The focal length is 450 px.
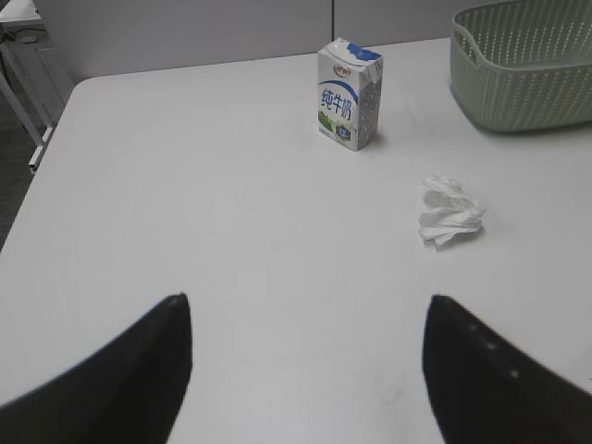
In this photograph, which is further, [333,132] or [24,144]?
[24,144]

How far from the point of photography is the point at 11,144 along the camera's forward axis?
1878 millimetres

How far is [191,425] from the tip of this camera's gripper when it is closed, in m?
0.247

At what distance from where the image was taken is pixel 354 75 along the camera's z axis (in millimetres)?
449

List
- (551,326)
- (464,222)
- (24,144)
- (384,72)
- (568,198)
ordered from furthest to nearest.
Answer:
(24,144)
(384,72)
(568,198)
(464,222)
(551,326)

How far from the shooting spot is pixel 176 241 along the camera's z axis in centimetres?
44.2

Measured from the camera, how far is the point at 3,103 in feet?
6.878

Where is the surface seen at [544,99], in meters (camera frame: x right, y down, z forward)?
(0.257, -0.111, 0.475)

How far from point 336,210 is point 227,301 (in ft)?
0.463

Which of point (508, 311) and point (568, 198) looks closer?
point (508, 311)

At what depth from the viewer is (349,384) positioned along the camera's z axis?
0.333m

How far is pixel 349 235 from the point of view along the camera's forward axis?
0.431m

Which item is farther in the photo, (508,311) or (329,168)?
(329,168)

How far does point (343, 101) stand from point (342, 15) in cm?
23.2

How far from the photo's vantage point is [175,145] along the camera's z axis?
1.805 feet

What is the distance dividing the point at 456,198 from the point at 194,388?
27.6 centimetres

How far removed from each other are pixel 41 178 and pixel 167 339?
1.658ft

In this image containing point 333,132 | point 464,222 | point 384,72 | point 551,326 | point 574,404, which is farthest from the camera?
point 384,72

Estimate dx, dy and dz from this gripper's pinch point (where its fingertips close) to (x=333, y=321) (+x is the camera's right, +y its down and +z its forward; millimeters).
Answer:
(28, 61, 249)

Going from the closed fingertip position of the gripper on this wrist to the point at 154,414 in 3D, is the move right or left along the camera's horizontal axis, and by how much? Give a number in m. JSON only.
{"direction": "left", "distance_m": 0.032}

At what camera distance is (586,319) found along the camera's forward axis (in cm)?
35.4

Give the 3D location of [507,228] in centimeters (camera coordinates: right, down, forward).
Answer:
(19.5, 1.9, 42.2)

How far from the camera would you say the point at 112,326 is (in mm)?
382

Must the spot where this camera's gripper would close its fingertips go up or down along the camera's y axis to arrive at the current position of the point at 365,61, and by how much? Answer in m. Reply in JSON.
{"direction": "up", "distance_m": 0.175}

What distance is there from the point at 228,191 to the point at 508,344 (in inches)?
16.21

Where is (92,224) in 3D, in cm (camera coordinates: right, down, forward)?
(-20.8, 1.8, 46.8)

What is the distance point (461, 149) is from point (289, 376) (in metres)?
0.313
